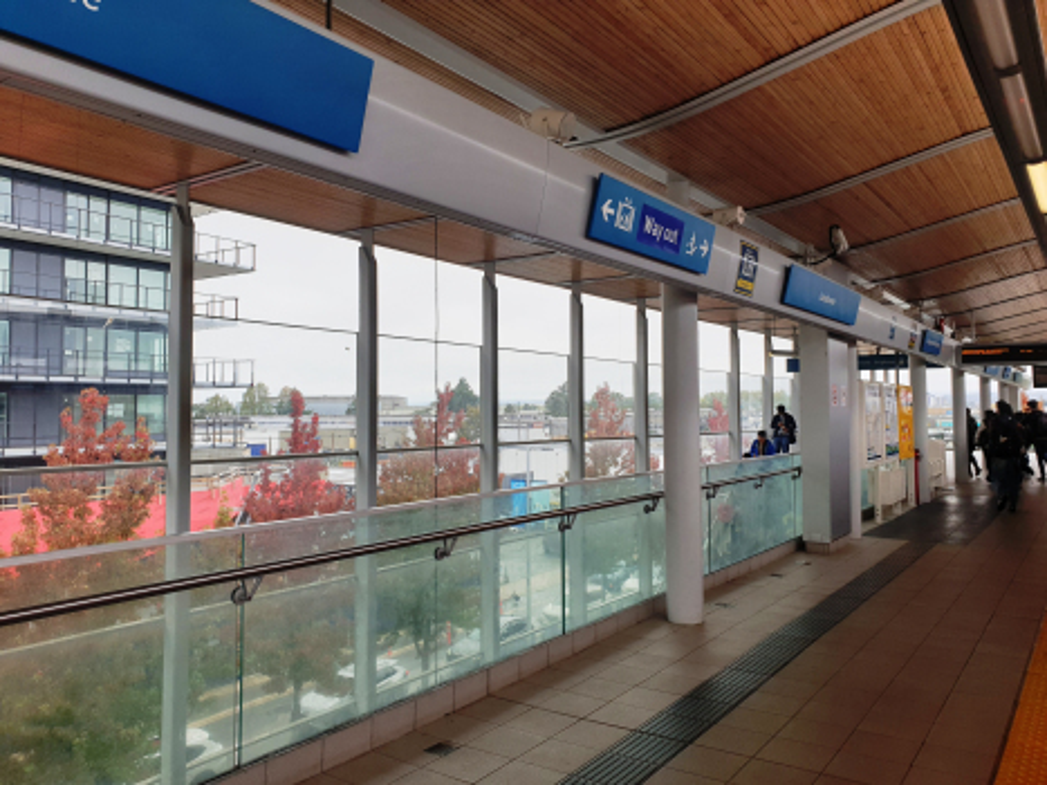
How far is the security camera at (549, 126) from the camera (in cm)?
394.1
